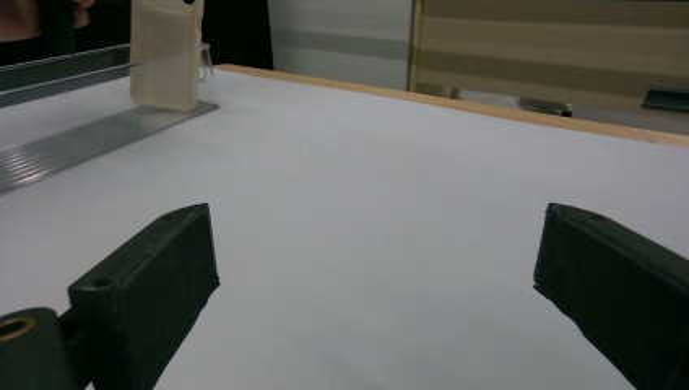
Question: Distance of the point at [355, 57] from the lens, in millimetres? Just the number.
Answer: 1580

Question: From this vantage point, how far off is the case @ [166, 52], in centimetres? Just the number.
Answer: 38.0

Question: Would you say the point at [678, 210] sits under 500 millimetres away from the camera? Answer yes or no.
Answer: Yes.

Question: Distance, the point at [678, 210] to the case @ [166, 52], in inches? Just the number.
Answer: 18.7

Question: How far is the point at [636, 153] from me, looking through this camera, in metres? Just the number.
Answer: 0.311

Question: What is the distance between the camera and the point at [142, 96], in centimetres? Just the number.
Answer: 36.5

